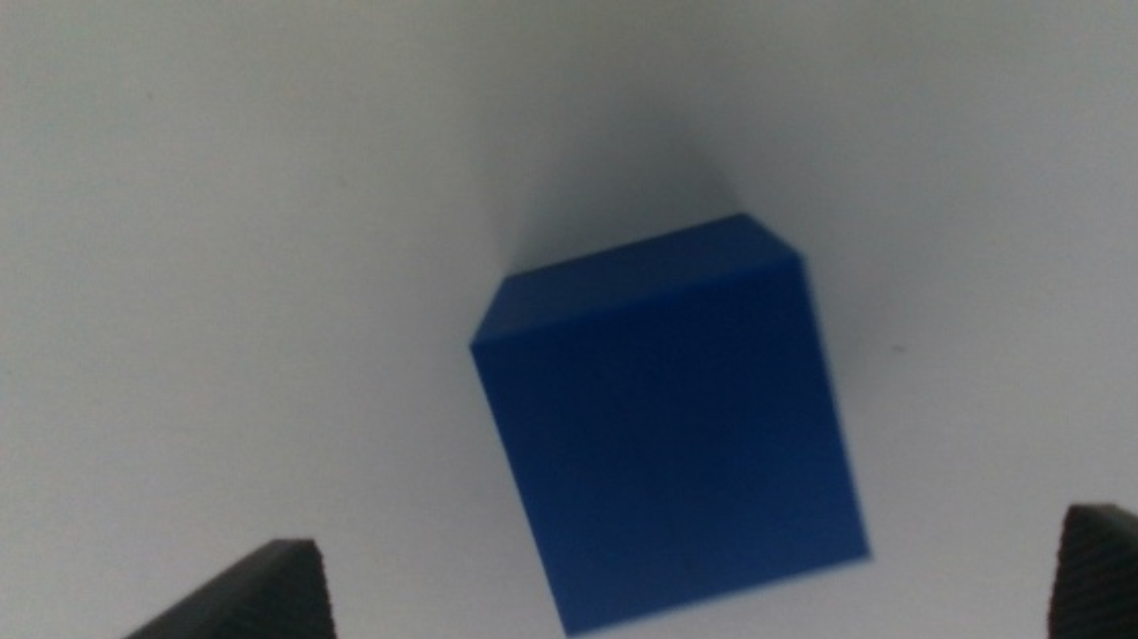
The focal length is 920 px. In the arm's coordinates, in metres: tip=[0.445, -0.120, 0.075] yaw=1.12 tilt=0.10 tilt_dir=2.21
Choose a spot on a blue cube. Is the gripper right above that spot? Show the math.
Blue cube: pixel (672, 442)
Going straight down, the gripper lands at: (676, 510)
Gap right in the picture ~ 0.000 m
Gap up in the picture ~ 0.011 m
Picture right, in the arm's axes = (cos(yaw), sin(yaw)) = (cos(1.12), sin(1.12)) = (0.436, 0.900)
Picture up, in the arm's axes = (-sin(yaw), cos(yaw)) = (-0.900, 0.436)
Move = gap right * picture right + gap up * picture up = 0.000 * (0.436, 0.900) + 0.011 * (-0.900, 0.436) = (-0.010, 0.005) m
Target = tip + move = (0.445, -0.120) + (-0.010, 0.005) = (0.435, -0.115) m
Distance to move = sqrt((-0.010)**2 + 0.005**2) = 0.011 m
Lined up (within 0.02 m)? 0.011 < 0.02, so yes
